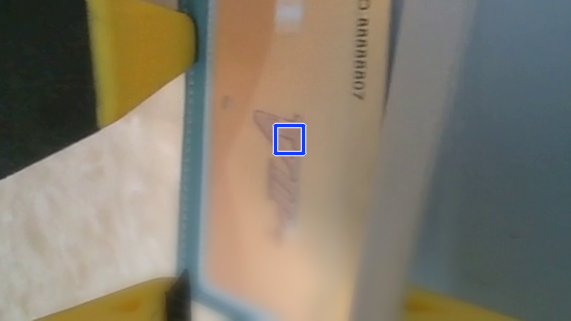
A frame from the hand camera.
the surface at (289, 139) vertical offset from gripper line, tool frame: Up: 1.0 cm
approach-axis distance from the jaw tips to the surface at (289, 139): 4.1 cm
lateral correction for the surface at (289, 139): Right: 0.4 cm
